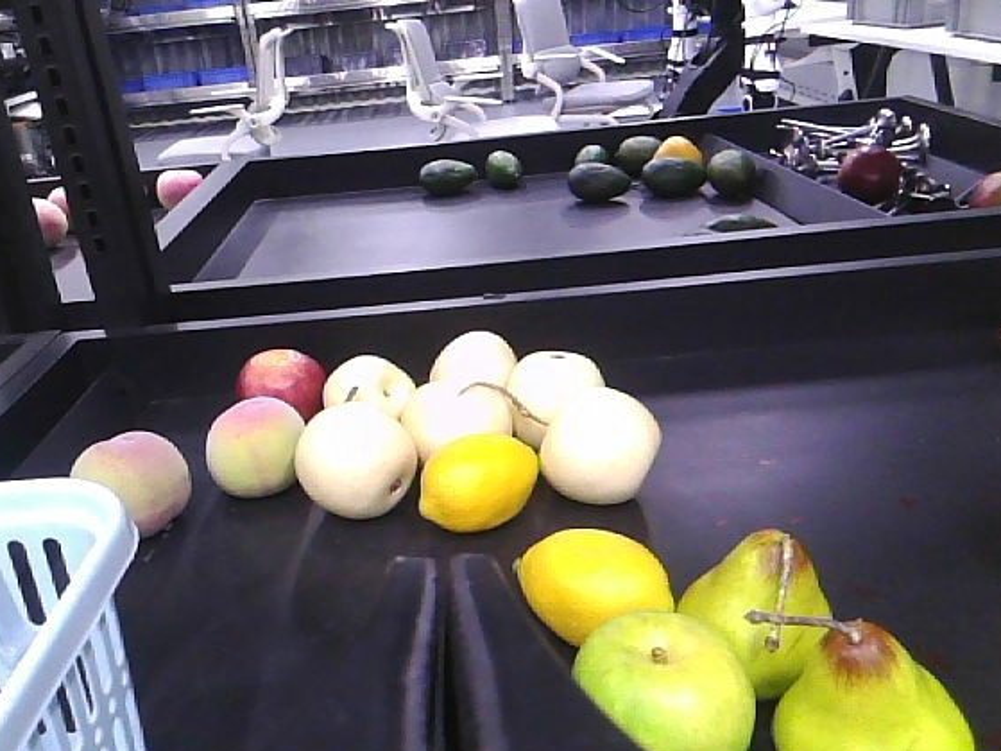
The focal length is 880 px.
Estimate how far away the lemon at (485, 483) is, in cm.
60.7
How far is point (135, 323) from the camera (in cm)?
87.3
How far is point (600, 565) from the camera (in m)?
0.47
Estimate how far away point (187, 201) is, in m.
1.34
